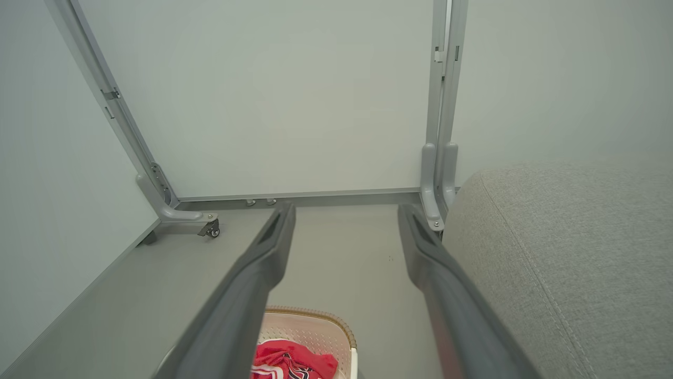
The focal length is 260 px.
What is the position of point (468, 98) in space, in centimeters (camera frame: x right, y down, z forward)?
(36.8, -25.1, 71.2)

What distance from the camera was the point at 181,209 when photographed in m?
1.046

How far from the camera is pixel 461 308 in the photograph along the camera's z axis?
6.5 cm

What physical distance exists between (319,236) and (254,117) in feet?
1.420

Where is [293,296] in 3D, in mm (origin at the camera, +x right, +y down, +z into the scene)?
(-111, 282, 669)

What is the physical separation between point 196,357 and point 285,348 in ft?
1.513

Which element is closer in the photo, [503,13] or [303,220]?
[503,13]

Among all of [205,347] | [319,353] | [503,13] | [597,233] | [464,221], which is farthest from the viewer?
[503,13]

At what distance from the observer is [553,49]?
622mm

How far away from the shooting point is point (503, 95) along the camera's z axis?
27.34 inches

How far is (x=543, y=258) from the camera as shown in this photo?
27.5 centimetres

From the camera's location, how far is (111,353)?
1.951 ft

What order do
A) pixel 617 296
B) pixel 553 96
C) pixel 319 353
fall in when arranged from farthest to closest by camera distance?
pixel 553 96, pixel 319 353, pixel 617 296

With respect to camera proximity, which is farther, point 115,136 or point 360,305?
point 115,136

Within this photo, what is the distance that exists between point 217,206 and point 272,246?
3.537 feet

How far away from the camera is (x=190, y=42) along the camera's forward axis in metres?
0.707

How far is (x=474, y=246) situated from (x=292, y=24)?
2.190 feet

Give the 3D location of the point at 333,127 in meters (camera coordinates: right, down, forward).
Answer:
(-0.007, -0.190, 0.802)

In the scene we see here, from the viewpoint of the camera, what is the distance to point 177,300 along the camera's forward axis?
70.0cm

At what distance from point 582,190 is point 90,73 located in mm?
1105

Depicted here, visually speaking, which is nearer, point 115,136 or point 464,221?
point 464,221

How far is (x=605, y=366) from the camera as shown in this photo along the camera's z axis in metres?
0.185

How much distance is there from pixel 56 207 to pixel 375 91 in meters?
0.864
